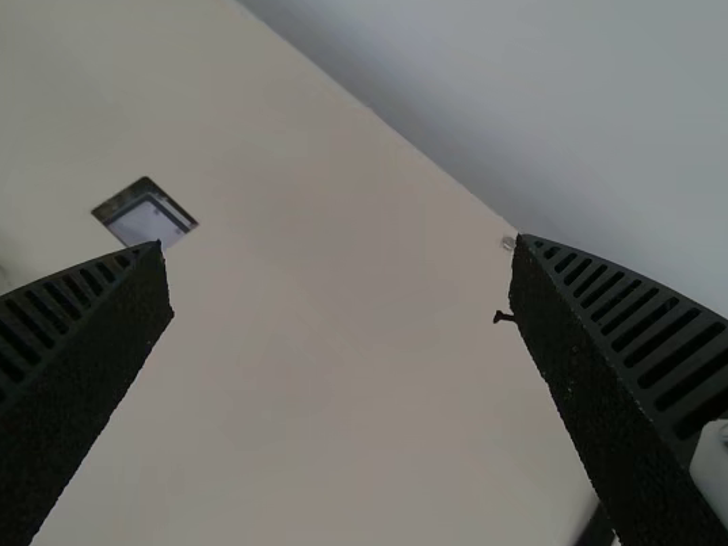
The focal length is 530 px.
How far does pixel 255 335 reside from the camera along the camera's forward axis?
1.287ft

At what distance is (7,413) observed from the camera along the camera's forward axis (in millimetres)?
71

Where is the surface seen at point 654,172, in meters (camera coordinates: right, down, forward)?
(0.239, -0.082, 0.429)

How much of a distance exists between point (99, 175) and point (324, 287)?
0.203 m

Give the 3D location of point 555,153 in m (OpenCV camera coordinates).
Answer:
(0.173, -0.108, 0.475)

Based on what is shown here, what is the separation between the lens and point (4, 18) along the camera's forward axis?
0.479 meters

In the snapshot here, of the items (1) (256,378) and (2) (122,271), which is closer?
(2) (122,271)

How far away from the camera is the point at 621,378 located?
7.6 centimetres

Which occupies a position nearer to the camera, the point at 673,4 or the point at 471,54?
the point at 673,4

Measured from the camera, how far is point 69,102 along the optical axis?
45.3 cm

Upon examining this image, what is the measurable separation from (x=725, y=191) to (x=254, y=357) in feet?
1.246

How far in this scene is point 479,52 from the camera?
462 mm

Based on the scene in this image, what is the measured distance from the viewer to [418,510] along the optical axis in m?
0.360

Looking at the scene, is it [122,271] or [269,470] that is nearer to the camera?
[122,271]

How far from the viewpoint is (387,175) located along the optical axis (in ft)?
1.594

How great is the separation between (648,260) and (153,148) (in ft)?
1.473

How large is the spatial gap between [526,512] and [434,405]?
3.79 inches

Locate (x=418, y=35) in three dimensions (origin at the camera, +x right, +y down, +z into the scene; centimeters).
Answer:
(5.1, -22.3, 49.2)

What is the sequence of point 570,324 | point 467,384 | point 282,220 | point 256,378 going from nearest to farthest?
point 570,324, point 256,378, point 467,384, point 282,220

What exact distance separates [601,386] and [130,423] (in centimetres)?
33.6

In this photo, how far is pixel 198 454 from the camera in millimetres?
349

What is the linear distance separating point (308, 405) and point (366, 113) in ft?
0.947

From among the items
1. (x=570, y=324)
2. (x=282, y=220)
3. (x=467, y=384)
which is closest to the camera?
(x=570, y=324)
